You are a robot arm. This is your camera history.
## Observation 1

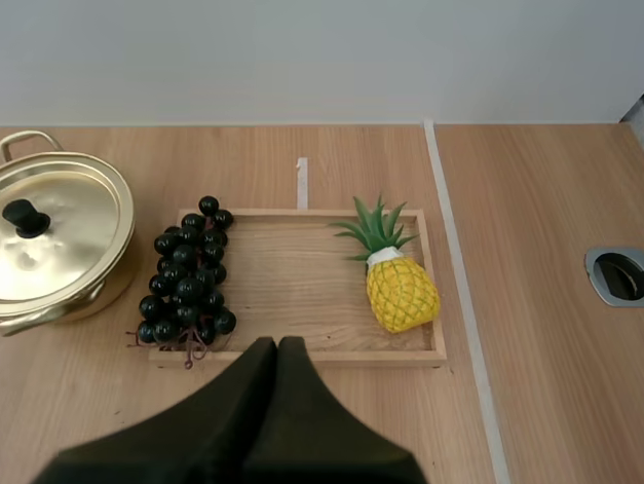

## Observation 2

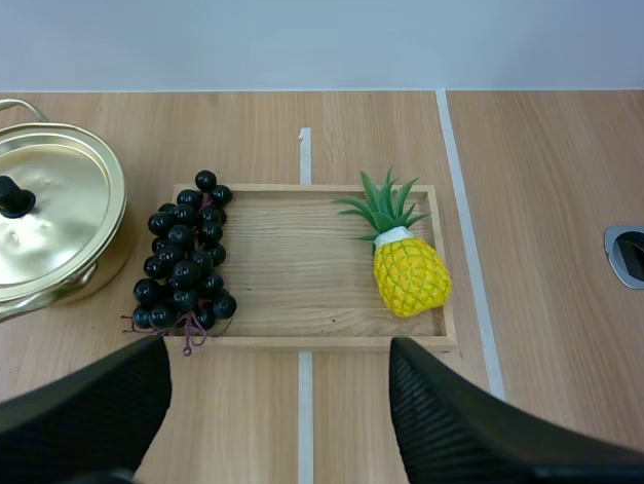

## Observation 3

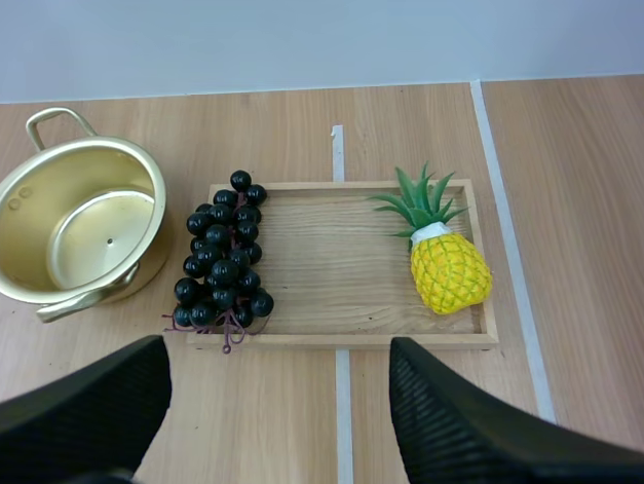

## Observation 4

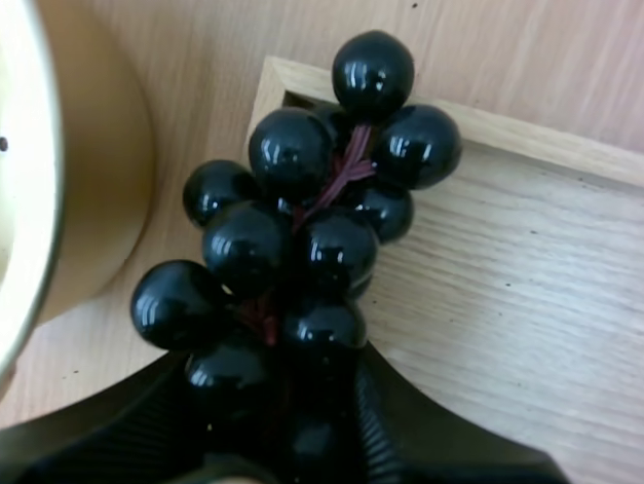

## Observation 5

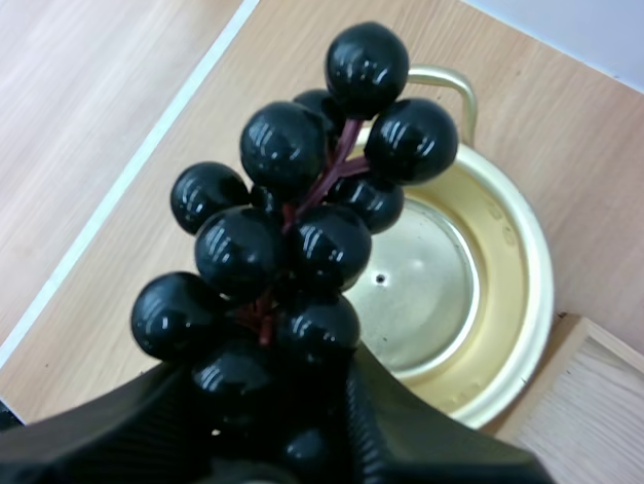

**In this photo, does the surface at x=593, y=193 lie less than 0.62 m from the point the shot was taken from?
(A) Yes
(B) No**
A

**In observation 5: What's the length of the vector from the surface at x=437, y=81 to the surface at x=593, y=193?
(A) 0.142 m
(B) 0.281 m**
A

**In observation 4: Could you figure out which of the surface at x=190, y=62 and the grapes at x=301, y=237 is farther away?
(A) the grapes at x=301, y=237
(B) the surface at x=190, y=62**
B

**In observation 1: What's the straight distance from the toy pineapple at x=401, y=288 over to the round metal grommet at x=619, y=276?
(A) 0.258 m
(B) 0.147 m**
A

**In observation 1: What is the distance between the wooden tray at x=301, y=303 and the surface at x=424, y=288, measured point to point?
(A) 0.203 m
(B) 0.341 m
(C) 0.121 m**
C

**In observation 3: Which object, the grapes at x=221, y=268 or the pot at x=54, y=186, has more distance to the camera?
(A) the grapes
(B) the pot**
B

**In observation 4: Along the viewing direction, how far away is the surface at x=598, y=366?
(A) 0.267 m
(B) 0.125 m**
B

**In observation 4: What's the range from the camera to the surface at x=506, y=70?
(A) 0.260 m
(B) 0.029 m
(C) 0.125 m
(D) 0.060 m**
C

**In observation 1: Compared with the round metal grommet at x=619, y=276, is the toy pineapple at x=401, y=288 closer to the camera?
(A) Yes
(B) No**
A

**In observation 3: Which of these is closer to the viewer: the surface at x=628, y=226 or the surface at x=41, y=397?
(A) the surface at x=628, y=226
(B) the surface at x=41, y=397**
B

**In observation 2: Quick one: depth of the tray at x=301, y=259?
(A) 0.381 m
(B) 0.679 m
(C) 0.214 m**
A

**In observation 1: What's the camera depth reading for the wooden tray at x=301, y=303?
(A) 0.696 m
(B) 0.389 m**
B

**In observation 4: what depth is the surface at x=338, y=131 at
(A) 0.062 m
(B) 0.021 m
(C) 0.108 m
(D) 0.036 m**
C

